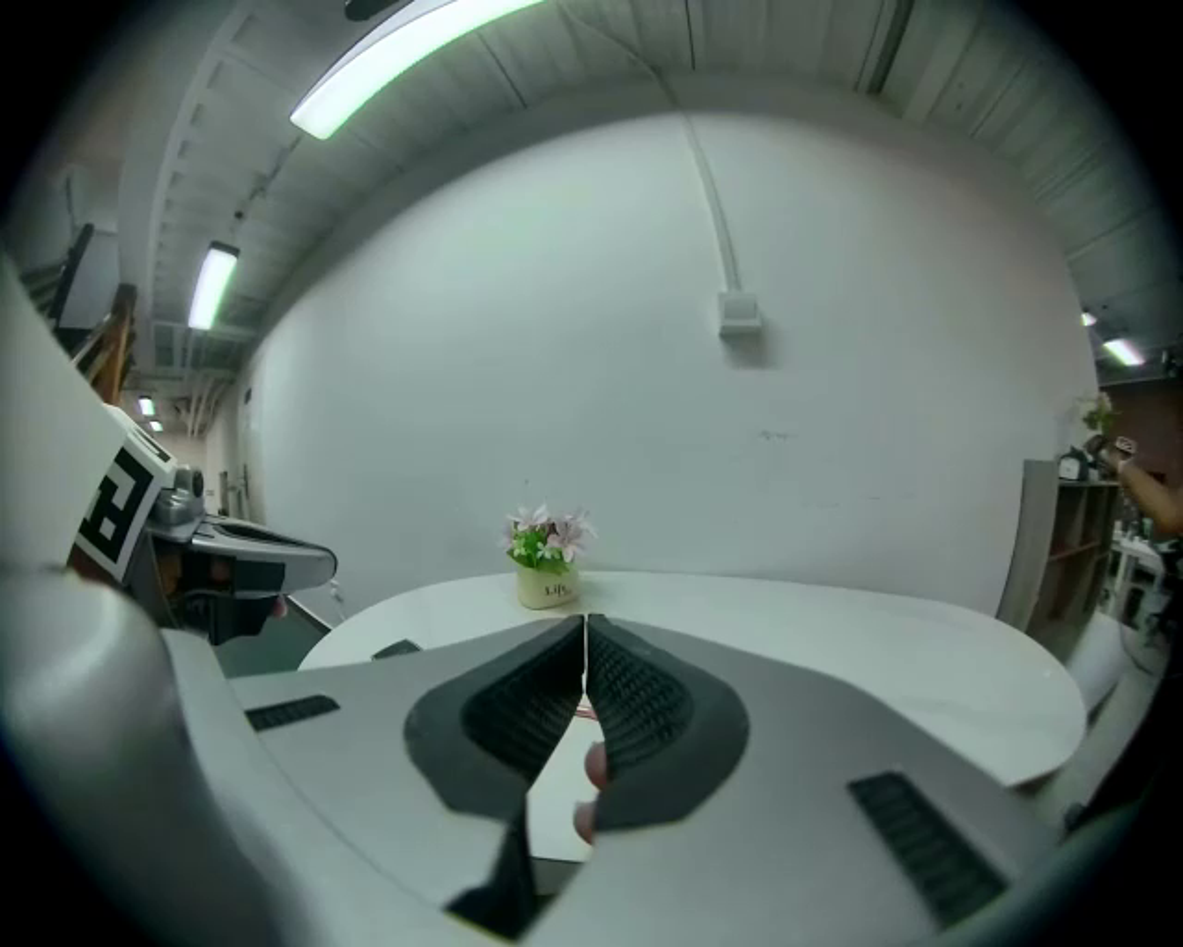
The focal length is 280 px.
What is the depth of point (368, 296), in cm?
85.0
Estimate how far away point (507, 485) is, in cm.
71.6
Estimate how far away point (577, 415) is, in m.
0.65
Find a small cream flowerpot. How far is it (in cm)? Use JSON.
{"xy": [546, 590], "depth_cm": 47.8}
